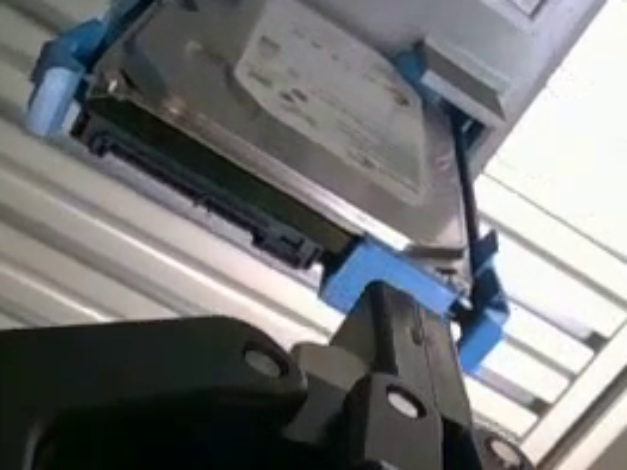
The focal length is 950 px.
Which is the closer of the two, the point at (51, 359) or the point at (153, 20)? The point at (51, 359)
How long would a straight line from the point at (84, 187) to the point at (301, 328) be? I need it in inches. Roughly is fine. 4 inches
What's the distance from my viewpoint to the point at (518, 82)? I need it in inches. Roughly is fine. 14 inches
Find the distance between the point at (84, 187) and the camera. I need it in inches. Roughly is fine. 15 inches
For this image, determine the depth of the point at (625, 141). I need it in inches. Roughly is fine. 14 inches
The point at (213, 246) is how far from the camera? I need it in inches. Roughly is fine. 15 inches
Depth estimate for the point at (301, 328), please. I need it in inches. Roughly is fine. 16 inches
